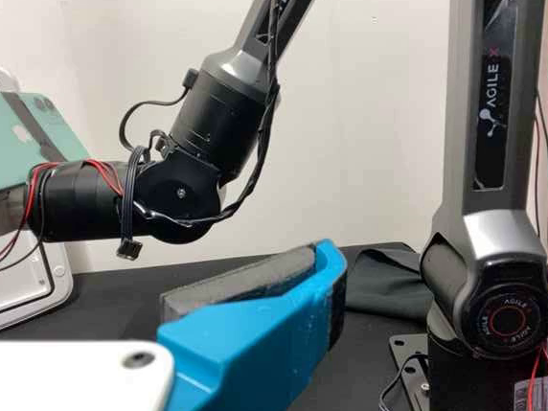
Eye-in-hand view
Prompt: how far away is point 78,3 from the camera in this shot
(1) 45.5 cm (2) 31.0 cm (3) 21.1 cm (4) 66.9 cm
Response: 4

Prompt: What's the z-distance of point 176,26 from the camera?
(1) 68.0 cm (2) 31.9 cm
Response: 1

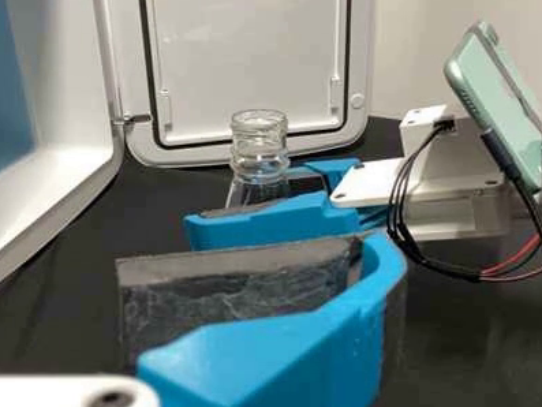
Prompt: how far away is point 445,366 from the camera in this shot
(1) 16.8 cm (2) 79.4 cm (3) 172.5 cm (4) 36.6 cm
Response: 4

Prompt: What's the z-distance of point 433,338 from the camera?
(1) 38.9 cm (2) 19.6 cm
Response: 1

